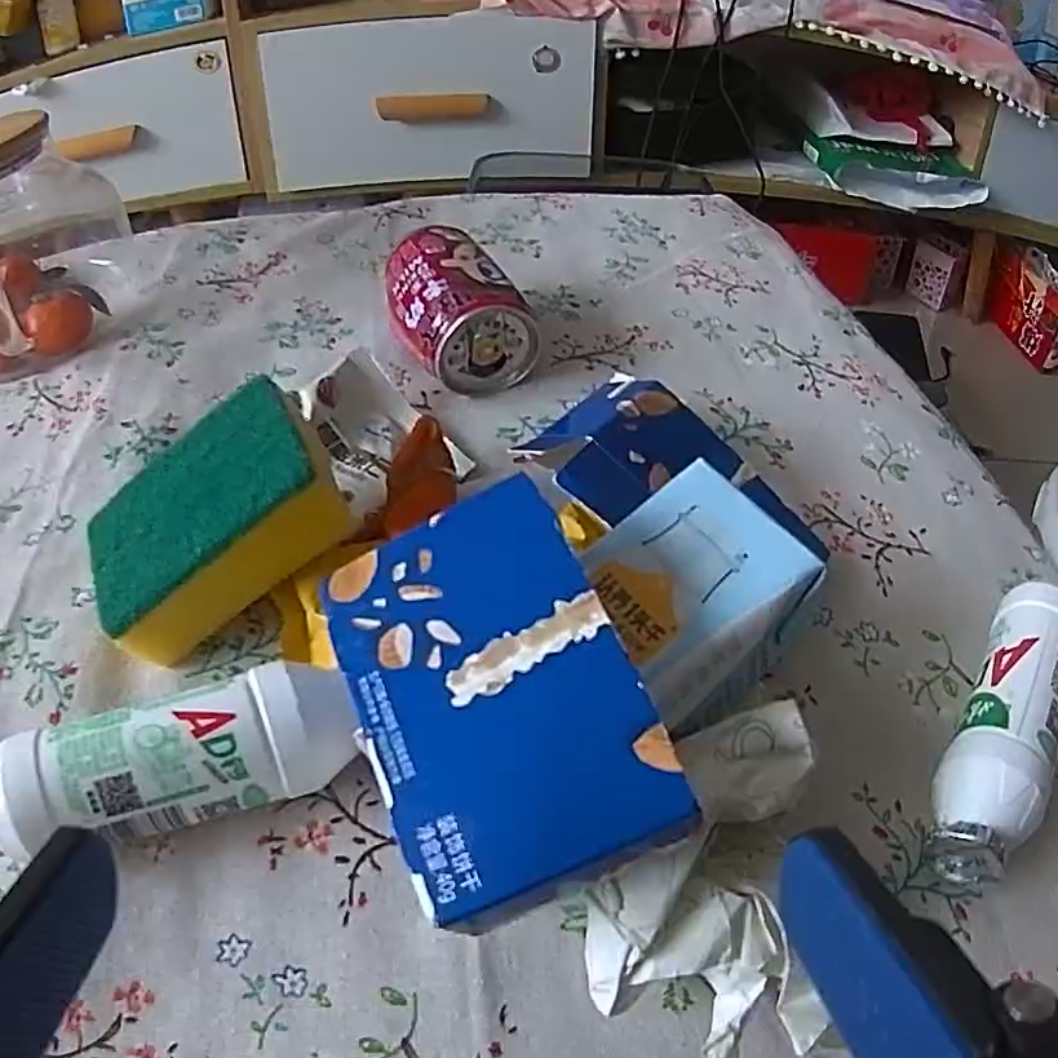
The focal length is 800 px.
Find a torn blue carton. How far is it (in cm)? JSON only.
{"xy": [521, 748], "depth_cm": 15.5}
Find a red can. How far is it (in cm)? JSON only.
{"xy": [456, 305], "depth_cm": 30.9}
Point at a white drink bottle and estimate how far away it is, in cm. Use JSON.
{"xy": [994, 778], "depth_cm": 17.5}
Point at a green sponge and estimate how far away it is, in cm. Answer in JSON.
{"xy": [240, 503], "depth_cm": 22.5}
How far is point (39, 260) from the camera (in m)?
0.34
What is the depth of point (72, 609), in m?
0.27
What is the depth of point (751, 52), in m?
0.82
